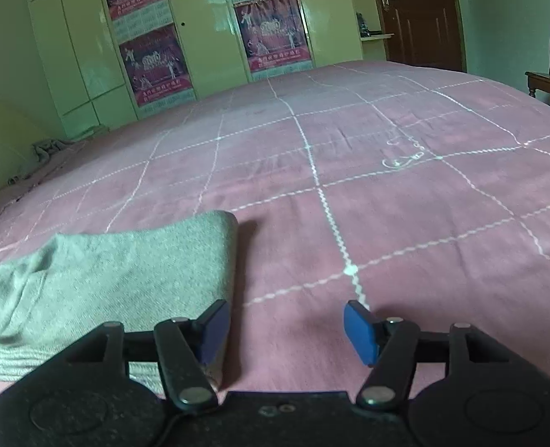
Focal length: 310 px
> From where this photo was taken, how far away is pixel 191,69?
Roughly 1774 millimetres.
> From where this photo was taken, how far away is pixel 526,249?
Roughly 177 millimetres.
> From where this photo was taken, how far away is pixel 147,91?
Roughly 1807 millimetres.
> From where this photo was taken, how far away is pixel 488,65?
Roughly 2171 millimetres.
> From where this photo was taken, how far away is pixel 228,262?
Roughly 238 millimetres.
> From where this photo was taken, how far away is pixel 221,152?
Roughly 508 millimetres.
